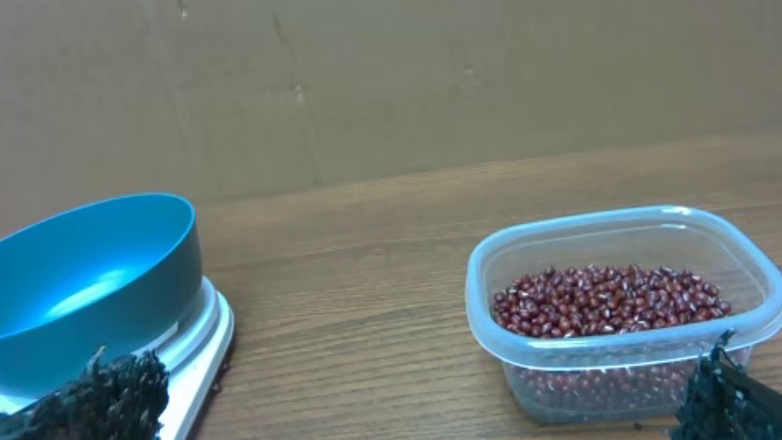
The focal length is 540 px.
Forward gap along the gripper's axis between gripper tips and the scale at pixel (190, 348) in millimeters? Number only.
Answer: 203
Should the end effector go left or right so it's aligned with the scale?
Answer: left
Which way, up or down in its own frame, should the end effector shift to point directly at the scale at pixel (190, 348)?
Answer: down
